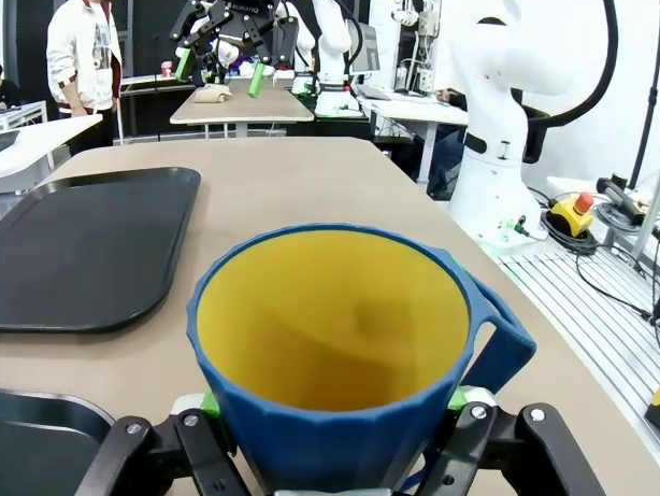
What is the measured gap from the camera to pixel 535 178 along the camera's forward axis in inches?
112.69

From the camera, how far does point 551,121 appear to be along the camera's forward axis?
627 millimetres

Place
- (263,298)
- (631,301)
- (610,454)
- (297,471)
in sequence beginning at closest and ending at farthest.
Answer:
(297,471), (263,298), (610,454), (631,301)

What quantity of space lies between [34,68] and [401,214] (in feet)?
16.781

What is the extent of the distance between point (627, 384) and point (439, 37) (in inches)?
186.84

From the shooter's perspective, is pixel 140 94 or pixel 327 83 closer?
pixel 327 83

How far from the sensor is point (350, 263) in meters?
0.131

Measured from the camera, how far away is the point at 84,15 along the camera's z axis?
53.87 inches

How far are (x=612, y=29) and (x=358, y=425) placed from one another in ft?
2.405

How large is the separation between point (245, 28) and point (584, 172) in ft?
9.290

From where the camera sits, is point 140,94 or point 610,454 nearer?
point 610,454

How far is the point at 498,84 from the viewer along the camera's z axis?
59.0 centimetres

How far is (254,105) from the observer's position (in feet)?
5.979

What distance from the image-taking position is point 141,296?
0.279 metres

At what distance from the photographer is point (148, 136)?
3858 mm

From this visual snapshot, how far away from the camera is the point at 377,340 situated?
0.138 metres

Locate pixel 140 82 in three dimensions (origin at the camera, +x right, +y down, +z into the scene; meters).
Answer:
(-1.970, -1.725, 3.463)

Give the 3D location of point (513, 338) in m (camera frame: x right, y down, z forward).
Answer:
(0.058, 0.029, 0.112)

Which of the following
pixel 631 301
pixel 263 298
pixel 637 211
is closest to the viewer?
pixel 263 298

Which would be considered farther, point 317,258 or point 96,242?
point 96,242

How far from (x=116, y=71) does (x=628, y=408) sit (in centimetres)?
234.7

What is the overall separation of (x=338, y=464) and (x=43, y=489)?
0.171 metres

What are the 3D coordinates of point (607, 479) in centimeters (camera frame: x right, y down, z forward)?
(15.9, 13.1, 15.2)
